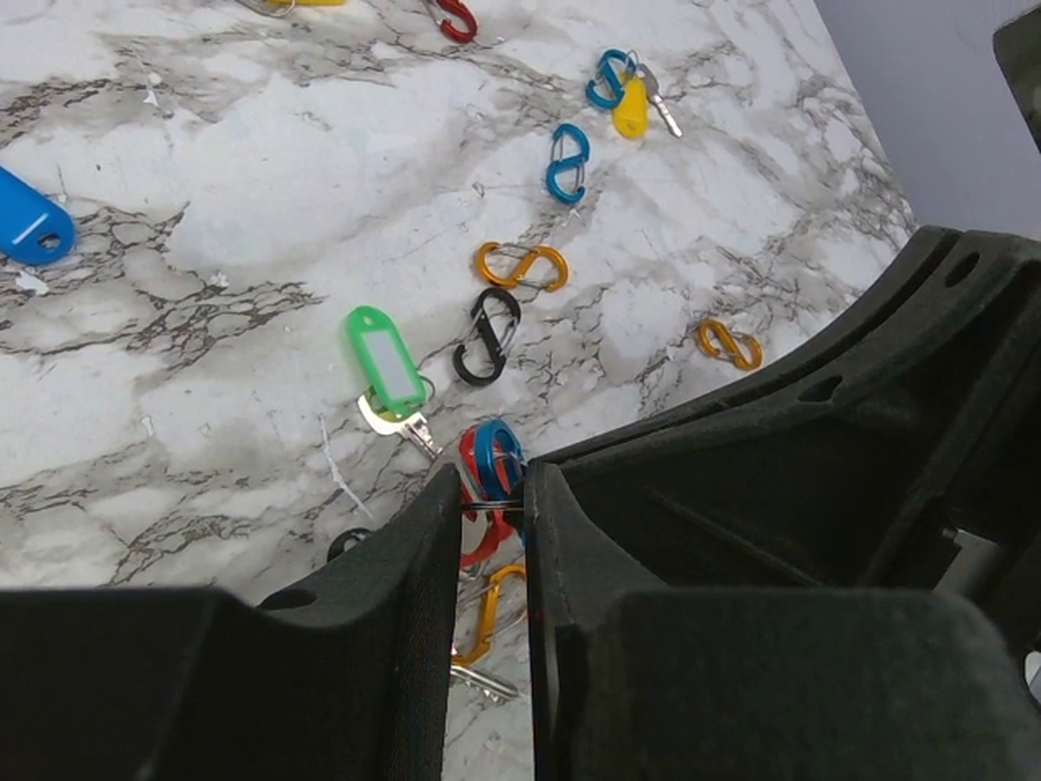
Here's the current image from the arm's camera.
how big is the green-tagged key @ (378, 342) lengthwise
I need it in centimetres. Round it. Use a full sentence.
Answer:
The estimate for the length of the green-tagged key @ (378, 342) is 5 cm.
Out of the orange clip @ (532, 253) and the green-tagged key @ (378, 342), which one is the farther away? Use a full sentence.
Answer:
Given the orange clip @ (532, 253) and the green-tagged key @ (378, 342), the farther one from the lens is the orange clip.
